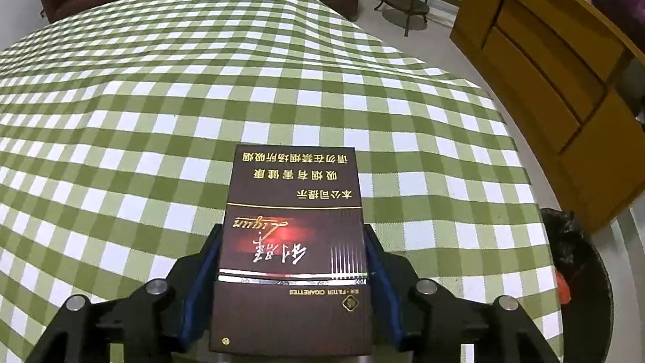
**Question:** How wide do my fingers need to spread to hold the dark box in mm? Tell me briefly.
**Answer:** Close to 52mm.

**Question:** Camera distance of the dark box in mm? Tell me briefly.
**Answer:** Looks like 91mm.

